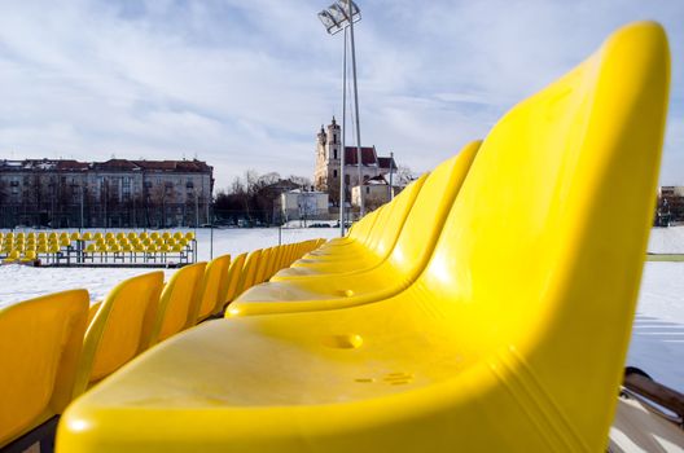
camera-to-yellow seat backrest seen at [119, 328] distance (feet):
5.5
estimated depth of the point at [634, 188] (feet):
5.1
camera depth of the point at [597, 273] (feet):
5.1
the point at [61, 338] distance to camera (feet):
5.4
